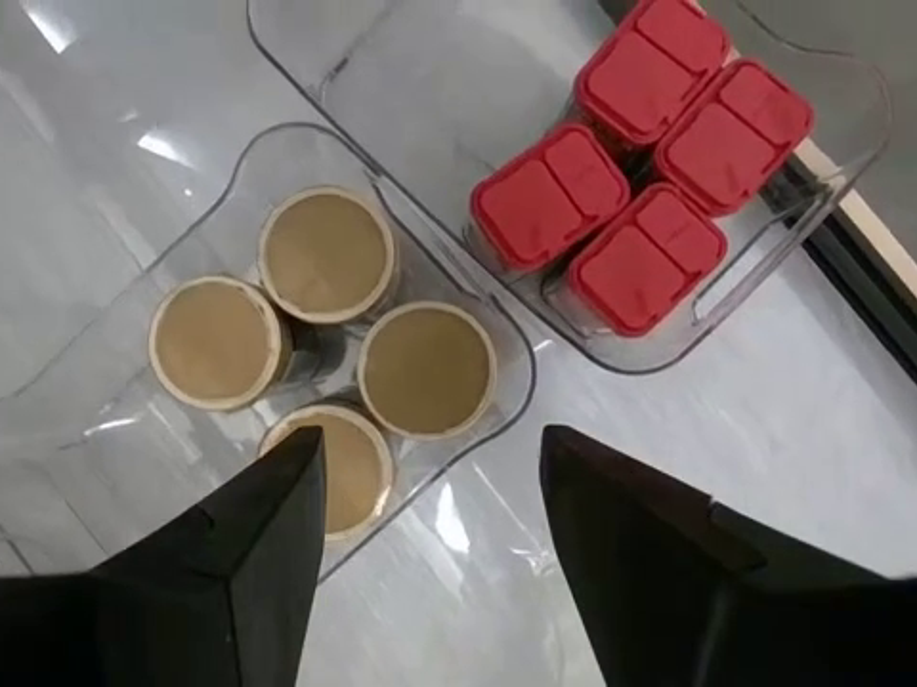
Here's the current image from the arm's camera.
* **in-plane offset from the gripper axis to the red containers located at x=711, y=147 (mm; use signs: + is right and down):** [140, -41]
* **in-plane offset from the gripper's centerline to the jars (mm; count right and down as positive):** [-34, -1]
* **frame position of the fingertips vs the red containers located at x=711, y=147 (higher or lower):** lower
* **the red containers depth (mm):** 279
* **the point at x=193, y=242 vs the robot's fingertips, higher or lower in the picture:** higher
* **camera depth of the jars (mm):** 263
